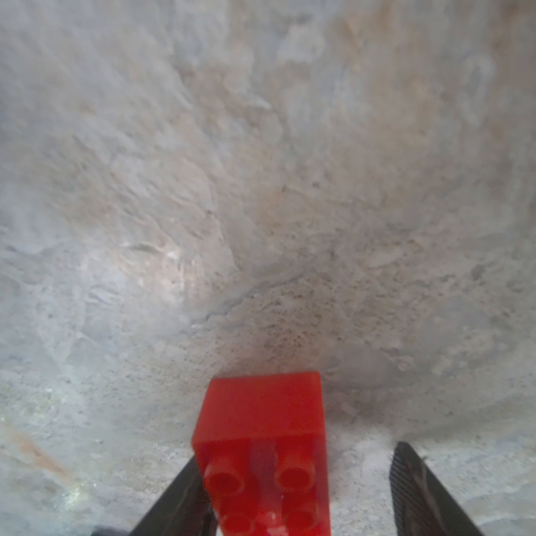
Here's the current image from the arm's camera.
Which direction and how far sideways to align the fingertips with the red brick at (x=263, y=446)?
left by 0.010 meters

